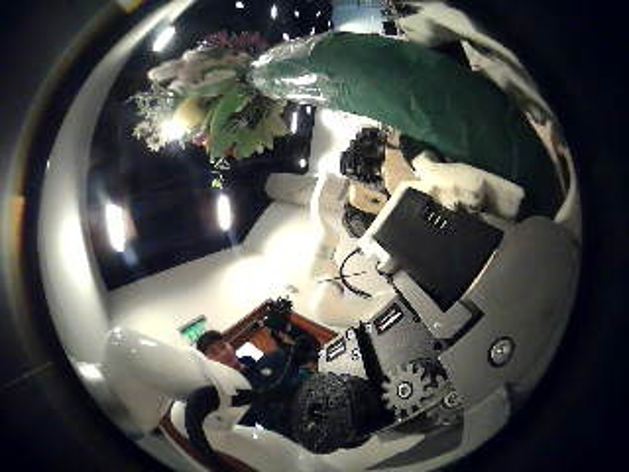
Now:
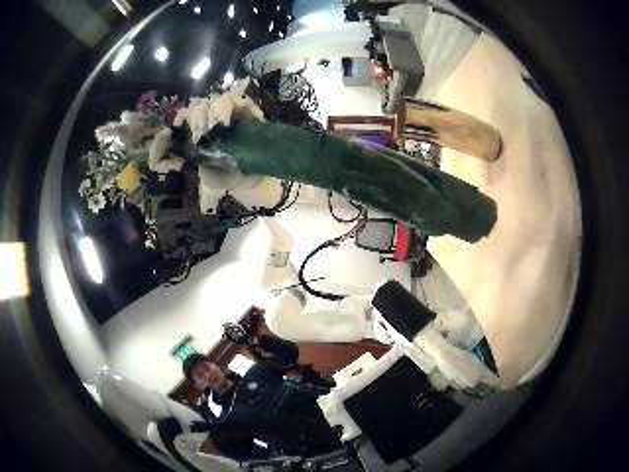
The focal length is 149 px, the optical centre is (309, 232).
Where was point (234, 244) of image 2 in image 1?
[259, 240]
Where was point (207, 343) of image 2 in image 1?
[219, 326]
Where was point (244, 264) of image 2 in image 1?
[268, 259]
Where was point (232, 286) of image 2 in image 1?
[253, 277]
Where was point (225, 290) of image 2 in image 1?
[245, 279]
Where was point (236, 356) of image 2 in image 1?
[246, 344]
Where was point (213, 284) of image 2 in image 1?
[234, 272]
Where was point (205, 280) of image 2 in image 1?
[227, 267]
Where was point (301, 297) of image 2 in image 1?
[341, 289]
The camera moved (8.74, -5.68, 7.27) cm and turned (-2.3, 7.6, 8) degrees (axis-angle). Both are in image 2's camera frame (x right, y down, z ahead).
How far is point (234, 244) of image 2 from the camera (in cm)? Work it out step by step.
Match in image 1: (259, 240)
Lens distortion: small
Corrected for the turn = (259, 240) rotated by (2.3, -7.6, -8) degrees = (237, 243)
Parallax in x = 237 - 234 = 3 px, too small to triangulate
Depth by eye ≈ 256.7 cm
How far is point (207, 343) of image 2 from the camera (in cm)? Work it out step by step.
Match in image 1: (219, 326)
Lens distortion: too large to triangulate
Depth by eye ≈ 106.5 cm
